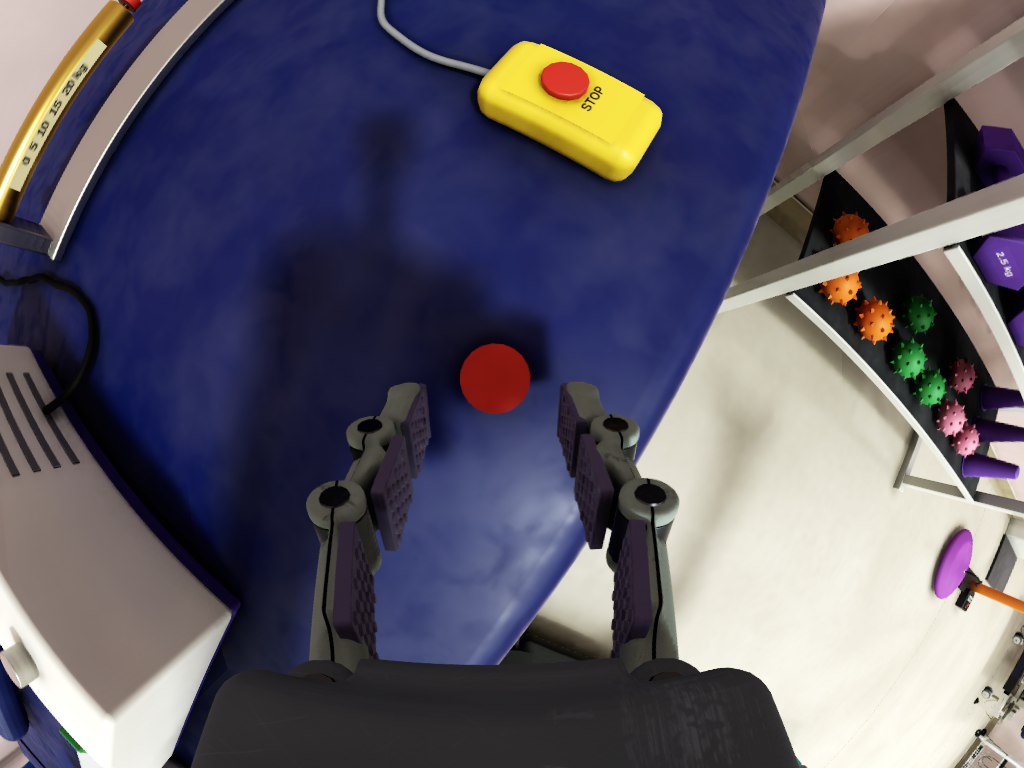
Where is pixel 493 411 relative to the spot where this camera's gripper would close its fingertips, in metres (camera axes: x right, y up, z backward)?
(-0.001, 0.006, -0.033)

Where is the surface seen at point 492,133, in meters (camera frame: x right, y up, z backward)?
(-0.010, 0.134, -0.197)

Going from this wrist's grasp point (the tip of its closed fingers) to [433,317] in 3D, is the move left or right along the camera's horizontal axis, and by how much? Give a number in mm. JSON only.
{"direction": "left", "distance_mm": 31}

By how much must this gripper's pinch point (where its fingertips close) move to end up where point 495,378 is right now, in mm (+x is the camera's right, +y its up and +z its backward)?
(-1, 19, -33)

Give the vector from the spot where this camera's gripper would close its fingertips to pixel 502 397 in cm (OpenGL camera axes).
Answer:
(0.2, 1.2, -3.4)

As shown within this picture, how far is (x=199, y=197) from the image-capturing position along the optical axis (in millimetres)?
191

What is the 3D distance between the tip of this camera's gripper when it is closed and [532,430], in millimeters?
62

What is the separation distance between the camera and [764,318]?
836 millimetres

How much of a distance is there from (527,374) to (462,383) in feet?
0.088

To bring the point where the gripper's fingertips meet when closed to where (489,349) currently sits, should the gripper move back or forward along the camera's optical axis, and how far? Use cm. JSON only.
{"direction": "forward", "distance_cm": 3.3}

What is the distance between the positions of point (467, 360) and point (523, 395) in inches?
1.07

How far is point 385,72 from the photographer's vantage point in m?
0.194

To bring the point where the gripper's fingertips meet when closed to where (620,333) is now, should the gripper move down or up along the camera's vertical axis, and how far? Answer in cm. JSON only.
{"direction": "up", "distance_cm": 4.2}

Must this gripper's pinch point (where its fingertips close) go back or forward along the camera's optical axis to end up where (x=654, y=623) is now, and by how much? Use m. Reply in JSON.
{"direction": "back", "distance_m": 0.072}

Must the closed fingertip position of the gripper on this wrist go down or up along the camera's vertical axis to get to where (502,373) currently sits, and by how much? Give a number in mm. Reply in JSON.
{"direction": "up", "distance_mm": 21}

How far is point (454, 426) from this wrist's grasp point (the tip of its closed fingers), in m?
0.063

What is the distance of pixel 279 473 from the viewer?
0.195 metres

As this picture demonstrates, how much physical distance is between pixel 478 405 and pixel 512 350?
0.027 metres

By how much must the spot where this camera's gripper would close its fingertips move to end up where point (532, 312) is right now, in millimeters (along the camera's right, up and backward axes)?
(16, 51, -60)

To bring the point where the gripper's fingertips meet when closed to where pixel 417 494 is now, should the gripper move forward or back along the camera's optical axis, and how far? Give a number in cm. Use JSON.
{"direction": "forward", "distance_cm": 5.9}
